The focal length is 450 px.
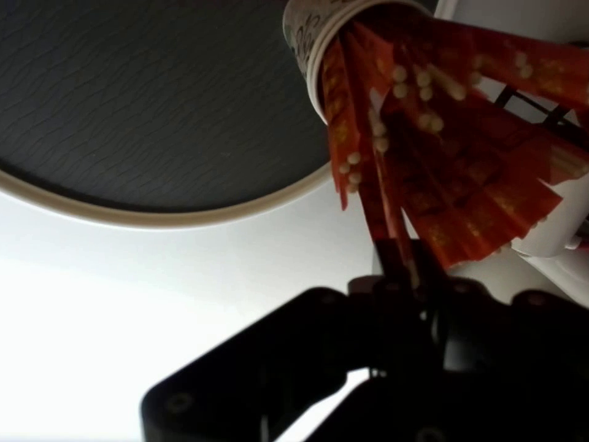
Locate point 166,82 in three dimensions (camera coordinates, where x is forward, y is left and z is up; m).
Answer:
(0.364, 0.101, 0.110)

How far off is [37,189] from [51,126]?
60mm

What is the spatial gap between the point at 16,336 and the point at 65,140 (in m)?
0.26

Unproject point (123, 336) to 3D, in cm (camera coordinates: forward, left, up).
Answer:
(55.1, 20.5, -13.9)

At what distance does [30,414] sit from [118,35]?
511 millimetres

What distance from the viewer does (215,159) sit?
1.375ft

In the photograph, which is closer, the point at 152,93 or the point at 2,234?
the point at 152,93

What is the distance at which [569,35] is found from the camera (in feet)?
1.54

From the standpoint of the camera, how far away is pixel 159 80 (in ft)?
1.18

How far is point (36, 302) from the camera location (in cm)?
48.3

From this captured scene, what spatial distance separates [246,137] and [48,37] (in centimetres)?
16.4

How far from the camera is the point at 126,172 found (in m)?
0.40

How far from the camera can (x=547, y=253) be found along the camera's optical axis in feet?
1.42

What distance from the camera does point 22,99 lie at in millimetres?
344

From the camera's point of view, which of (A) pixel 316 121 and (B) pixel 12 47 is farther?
(A) pixel 316 121

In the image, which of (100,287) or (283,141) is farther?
(100,287)

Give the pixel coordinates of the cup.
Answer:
[315,36]

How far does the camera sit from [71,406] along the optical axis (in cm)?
61.3
